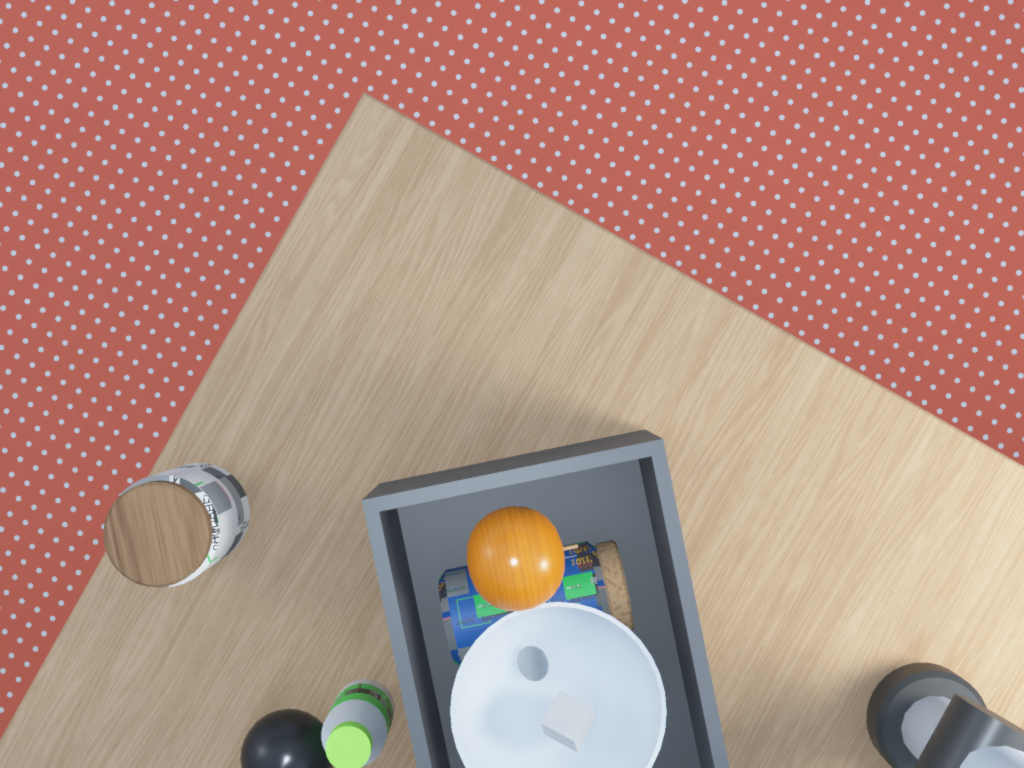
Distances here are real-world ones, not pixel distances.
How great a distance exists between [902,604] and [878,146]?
0.981 metres

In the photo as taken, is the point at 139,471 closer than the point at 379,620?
No

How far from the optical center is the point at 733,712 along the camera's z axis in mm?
1019

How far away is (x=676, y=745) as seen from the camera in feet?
3.336

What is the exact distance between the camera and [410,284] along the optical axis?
1.013m

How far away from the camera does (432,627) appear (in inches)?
39.96

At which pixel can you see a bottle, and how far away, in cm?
(358,724), 92.3 cm

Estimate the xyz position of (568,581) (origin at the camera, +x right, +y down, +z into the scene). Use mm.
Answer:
(39, 136, 947)

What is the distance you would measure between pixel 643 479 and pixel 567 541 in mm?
73

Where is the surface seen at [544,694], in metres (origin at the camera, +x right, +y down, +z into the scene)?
(0.022, 0.214, 0.949)

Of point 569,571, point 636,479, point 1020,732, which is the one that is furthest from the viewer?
point 636,479

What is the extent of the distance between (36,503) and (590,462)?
1189mm

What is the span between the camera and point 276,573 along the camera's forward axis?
1017 mm

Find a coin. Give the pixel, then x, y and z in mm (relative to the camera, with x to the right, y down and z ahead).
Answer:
(533, 663), at (15, 191, 941)

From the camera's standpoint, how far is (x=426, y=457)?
1016 millimetres

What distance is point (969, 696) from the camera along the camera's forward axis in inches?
38.75

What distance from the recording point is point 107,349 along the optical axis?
6.078 ft

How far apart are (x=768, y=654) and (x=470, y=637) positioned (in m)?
0.232

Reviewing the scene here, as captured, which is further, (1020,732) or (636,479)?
(636,479)
